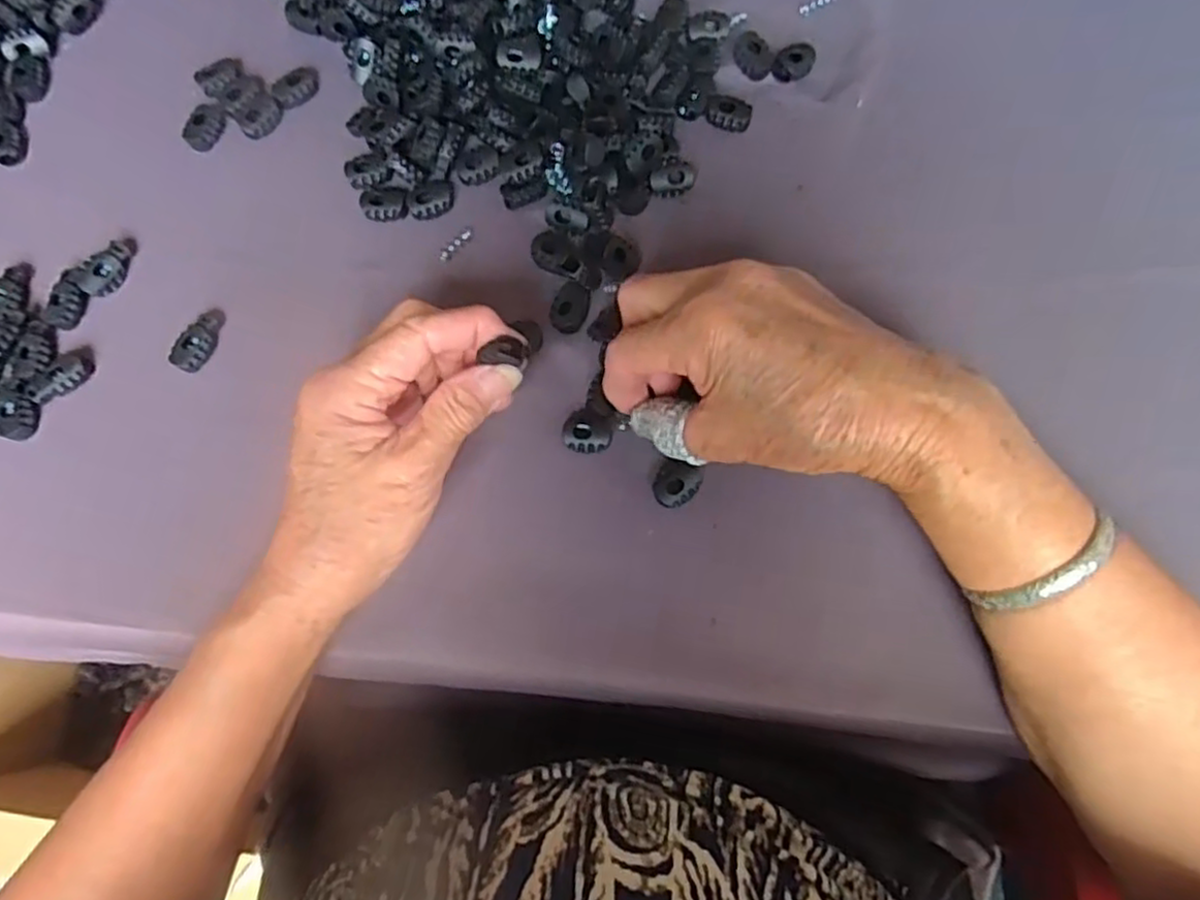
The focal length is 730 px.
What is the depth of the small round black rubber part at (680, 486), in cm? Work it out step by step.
Opposite edges: (683, 462), (668, 508)
Actual size ≈ 2.2 cm
Size in pixels = √((683 - 668)² + (508 - 462)²) = 48 px
Depth = focal length · actual size / size in pixels = 730 · 2.2 / 48 = 33.5 cm
